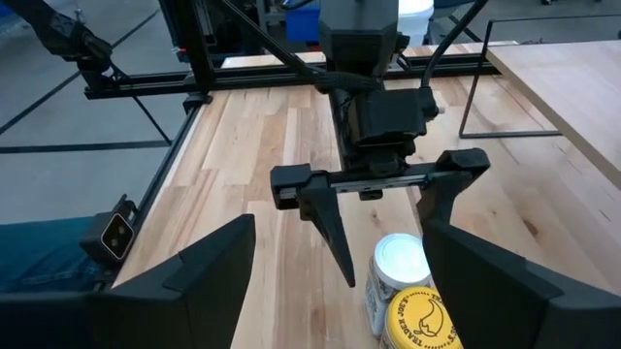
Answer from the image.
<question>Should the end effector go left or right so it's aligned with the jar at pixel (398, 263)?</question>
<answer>Right, as far as I can tell.</answer>
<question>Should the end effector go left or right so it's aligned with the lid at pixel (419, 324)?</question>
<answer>Right, as far as I can tell.</answer>
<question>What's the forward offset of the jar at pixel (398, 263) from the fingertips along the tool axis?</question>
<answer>About 10.4 centimeters, forward only.</answer>
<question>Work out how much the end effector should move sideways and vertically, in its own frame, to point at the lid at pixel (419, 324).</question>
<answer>The gripper should go 5.9 centimeters to the right and 10.4 centimeters down.</answer>
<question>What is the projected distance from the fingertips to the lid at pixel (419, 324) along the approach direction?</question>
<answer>5.9 centimeters in the pointing direction.</answer>
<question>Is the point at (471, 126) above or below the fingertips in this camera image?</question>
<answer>In the camera image, the point at (471, 126) is above the fingertips.</answer>
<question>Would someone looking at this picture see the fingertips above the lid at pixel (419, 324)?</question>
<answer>Yes.</answer>
